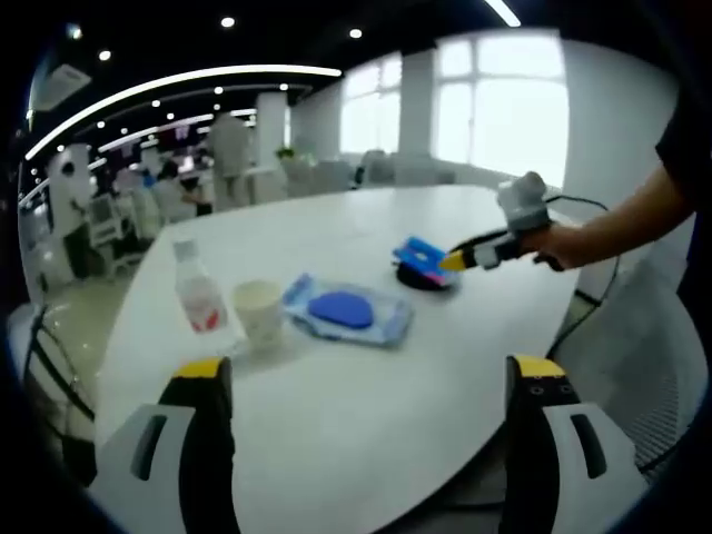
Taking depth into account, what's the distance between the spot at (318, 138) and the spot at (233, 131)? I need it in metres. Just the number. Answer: 3.27
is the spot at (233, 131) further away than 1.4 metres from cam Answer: yes
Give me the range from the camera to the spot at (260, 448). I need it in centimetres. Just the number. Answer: 17
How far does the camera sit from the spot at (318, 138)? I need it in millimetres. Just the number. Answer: 4952
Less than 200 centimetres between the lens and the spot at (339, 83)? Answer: no
